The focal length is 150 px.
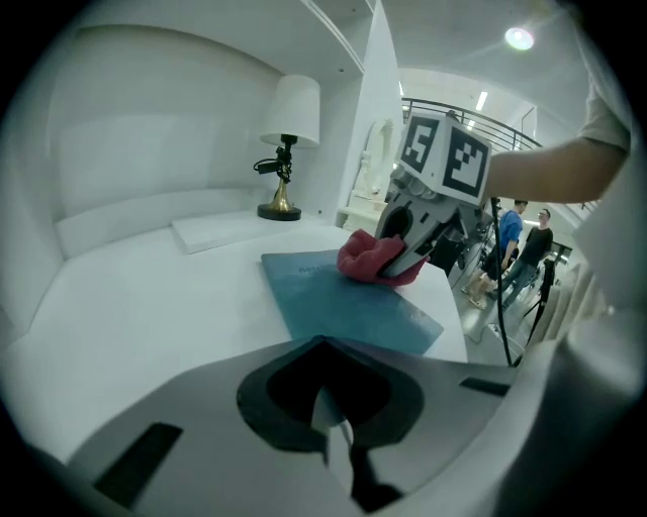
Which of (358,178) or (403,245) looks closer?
(403,245)

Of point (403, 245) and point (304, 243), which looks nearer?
point (403, 245)

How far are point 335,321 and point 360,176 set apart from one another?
1177mm

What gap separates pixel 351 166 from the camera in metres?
0.920

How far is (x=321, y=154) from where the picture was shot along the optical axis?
439mm

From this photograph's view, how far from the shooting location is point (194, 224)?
27.6 centimetres

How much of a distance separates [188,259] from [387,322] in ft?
0.936

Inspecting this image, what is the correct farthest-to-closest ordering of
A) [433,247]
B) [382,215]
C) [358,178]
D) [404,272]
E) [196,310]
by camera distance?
[358,178]
[382,215]
[404,272]
[433,247]
[196,310]

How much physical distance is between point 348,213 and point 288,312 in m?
1.003

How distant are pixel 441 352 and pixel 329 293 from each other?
14.4cm

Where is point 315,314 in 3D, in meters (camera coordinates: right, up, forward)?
(-0.005, -0.053, 0.144)

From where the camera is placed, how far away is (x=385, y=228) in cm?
20.8

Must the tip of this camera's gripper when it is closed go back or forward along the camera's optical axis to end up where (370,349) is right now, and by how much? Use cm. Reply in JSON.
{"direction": "back", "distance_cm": 2.6}

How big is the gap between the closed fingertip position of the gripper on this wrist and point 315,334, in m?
0.022

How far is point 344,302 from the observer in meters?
0.166

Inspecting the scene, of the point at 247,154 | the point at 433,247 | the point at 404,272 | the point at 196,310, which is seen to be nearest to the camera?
the point at 196,310

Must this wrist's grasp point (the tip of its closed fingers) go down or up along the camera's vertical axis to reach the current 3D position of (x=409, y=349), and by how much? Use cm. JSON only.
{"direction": "down", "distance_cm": 3.2}

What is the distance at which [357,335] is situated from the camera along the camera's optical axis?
0.421 ft

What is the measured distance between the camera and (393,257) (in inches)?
6.95

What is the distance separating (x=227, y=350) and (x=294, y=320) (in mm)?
63

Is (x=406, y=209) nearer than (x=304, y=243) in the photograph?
Yes

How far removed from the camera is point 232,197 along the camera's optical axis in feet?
1.319

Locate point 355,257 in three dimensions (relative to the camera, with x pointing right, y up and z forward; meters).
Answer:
(0.045, 0.003, 0.198)

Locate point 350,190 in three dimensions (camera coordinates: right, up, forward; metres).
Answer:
(0.215, 0.524, 1.062)

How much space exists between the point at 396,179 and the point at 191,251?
313mm

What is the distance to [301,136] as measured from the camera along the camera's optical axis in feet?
0.971

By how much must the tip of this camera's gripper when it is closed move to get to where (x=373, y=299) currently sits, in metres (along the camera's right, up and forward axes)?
(0.057, 0.005, 0.069)
